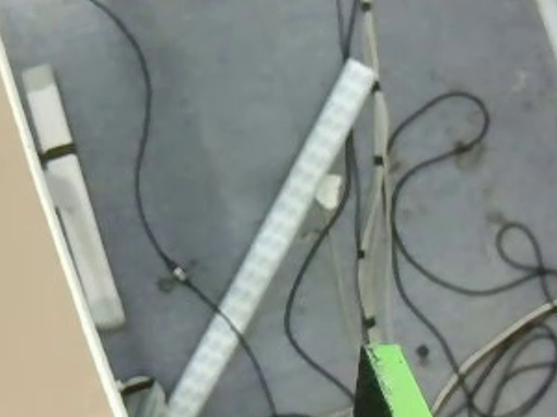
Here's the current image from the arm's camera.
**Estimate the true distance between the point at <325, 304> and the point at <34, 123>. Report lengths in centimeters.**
65.4 cm

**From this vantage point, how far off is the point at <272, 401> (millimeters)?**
1276 mm

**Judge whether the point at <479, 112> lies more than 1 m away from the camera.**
Yes

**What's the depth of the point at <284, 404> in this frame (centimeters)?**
127.8 cm

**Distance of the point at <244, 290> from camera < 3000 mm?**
Yes

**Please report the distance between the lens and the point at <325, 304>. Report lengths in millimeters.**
1286 mm

